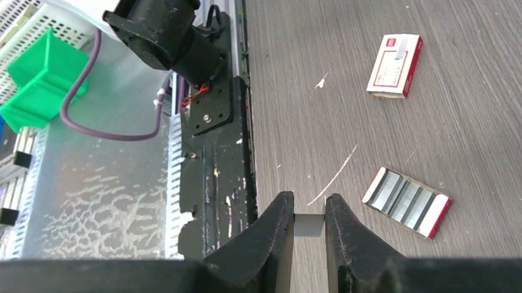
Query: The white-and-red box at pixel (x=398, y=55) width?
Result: Roughly 0.042 metres.
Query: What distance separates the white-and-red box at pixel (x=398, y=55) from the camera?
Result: Close to 0.373 metres.
